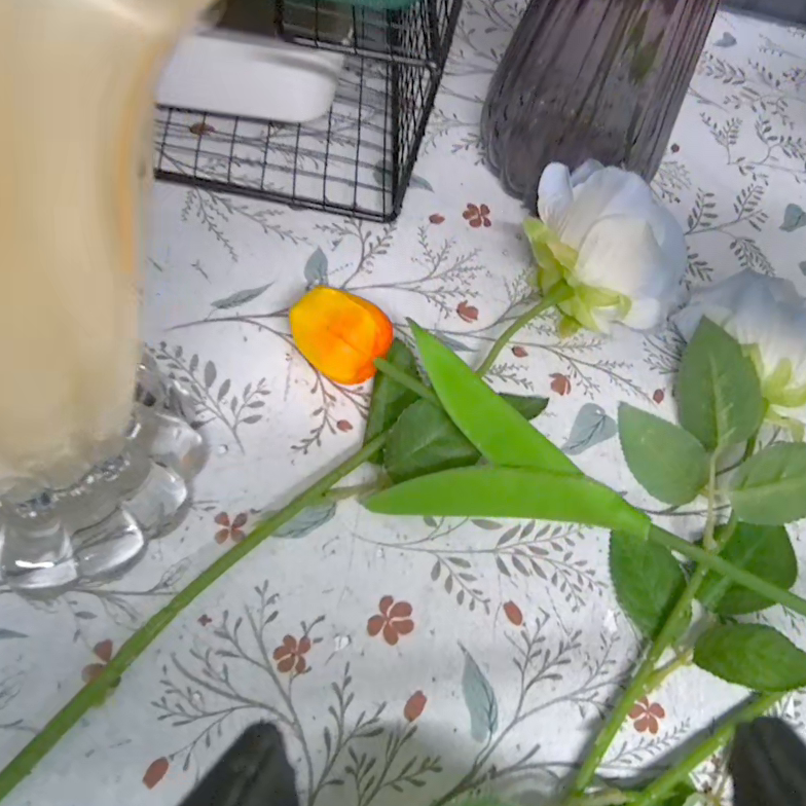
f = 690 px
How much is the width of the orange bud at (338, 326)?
It's about 4.3 centimetres across.
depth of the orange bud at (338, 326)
29.3 centimetres from the camera.
